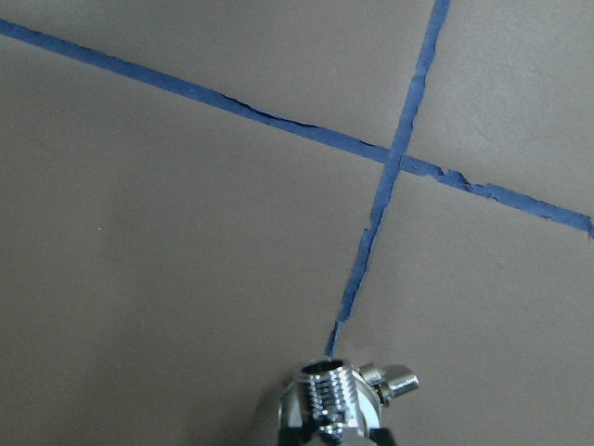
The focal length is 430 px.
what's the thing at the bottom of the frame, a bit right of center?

a shiny metal fitting with a side knob

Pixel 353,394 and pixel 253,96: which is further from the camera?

pixel 253,96

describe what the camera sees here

A shiny silver metal part with a ribbed top and a side piece sits at the bottom of the view, over a plain greyish-brown surface with crossing blue lines.

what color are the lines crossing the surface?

The lines are blue.

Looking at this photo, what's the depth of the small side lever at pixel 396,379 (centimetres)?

roughly 24.8 cm

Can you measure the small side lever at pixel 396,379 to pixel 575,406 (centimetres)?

roughly 10.6 cm

